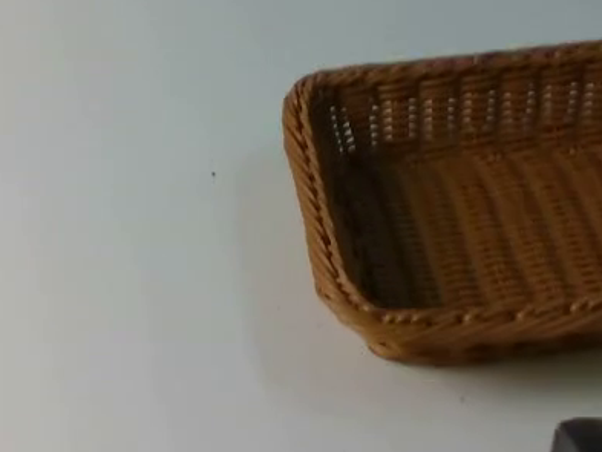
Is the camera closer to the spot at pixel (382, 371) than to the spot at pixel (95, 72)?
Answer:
yep
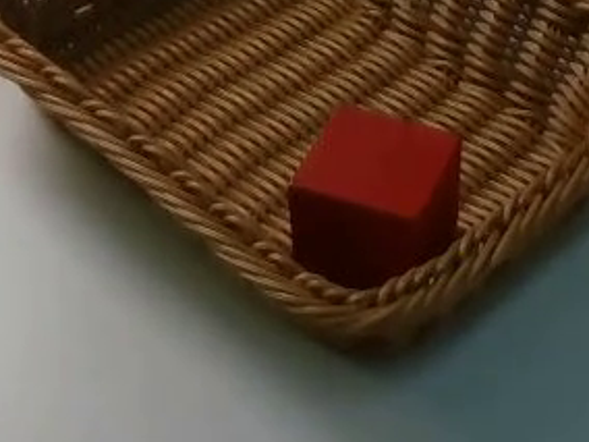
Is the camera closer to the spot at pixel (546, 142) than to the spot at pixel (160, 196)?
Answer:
nope
